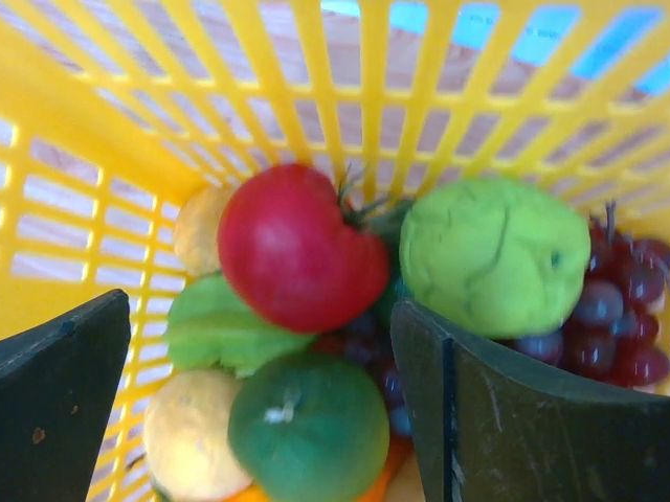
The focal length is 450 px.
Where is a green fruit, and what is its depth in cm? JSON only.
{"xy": [308, 415], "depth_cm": 19.1}
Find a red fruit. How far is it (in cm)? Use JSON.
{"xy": [305, 266], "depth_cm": 18.0}
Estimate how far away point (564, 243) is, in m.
0.156
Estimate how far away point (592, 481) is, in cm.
5.7
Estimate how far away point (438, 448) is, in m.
0.103
